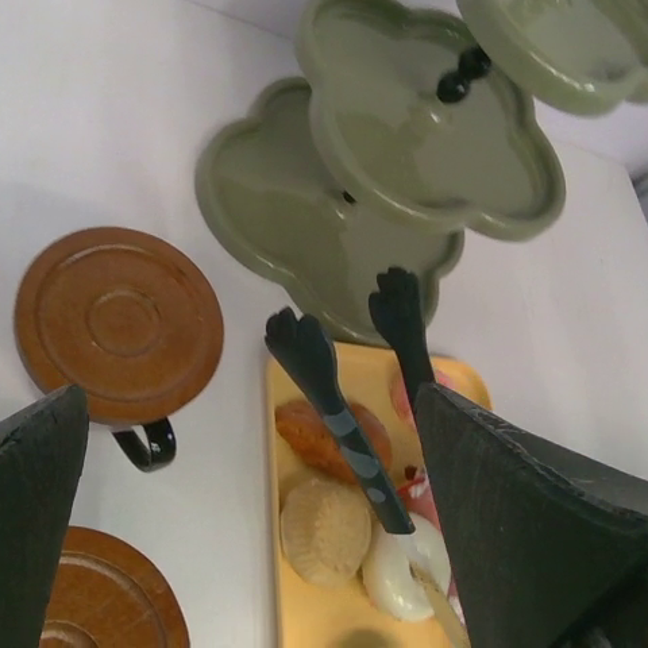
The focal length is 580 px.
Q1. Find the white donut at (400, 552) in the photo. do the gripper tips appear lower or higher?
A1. Higher

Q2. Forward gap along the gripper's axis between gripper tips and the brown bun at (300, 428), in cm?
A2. 13 cm

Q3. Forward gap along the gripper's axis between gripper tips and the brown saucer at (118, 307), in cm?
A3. 12 cm

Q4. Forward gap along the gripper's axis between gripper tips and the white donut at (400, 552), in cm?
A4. 5 cm

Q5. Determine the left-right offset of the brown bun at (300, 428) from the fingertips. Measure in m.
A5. 0.03 m right

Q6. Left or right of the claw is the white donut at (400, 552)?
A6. Right

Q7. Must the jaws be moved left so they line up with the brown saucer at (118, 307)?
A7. Yes

